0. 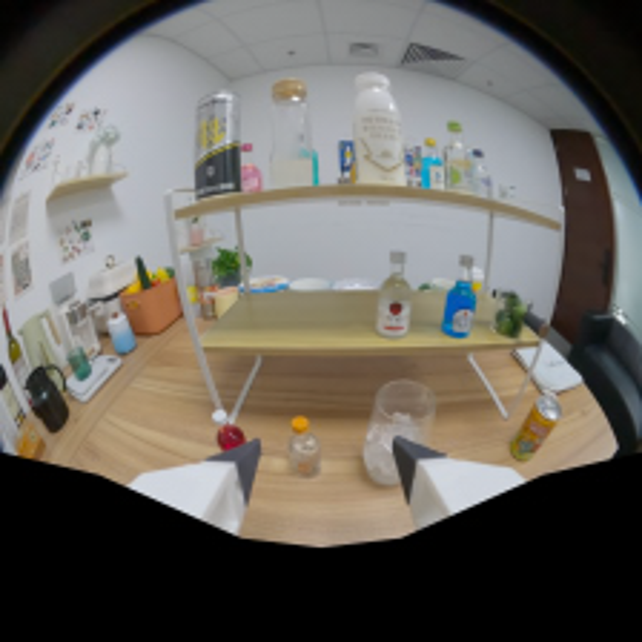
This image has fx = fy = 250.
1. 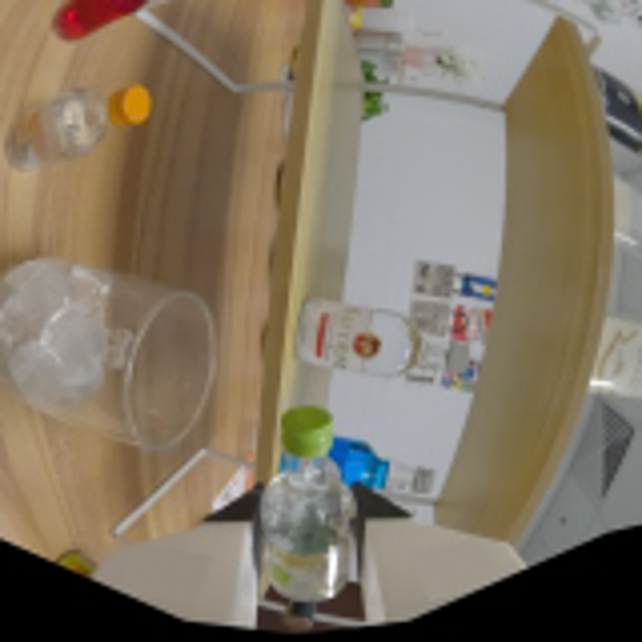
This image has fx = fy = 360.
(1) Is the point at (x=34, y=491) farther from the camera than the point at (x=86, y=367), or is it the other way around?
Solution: the point at (x=34, y=491)
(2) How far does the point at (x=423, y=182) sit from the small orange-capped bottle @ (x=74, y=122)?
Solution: 195.6 centimeters
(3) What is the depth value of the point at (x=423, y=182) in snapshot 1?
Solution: 180.6 centimeters
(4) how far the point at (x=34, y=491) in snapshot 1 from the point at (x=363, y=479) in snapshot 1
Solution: 23.4 centimeters
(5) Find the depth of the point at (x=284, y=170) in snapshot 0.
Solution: 21.4 centimeters
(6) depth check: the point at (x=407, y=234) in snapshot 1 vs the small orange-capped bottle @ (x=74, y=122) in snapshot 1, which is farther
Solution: the point at (x=407, y=234) in snapshot 1
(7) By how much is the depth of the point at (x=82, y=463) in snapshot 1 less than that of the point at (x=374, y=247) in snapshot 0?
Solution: 174.6 centimeters
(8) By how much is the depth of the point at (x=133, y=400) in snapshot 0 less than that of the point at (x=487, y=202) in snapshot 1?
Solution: 135.3 centimeters
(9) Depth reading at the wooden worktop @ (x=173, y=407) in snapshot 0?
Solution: 39.4 centimeters
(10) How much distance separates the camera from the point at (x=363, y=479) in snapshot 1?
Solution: 20.0 centimeters
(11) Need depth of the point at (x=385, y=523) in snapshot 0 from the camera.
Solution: 21.1 centimeters
